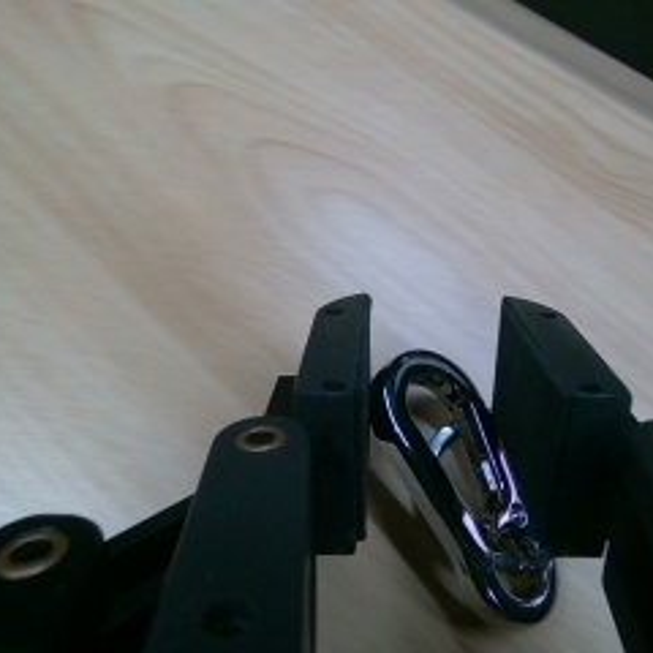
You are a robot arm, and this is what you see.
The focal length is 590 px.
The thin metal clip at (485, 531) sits 8.4 centimeters from the camera.
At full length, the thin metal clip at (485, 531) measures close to 4.1 centimeters.
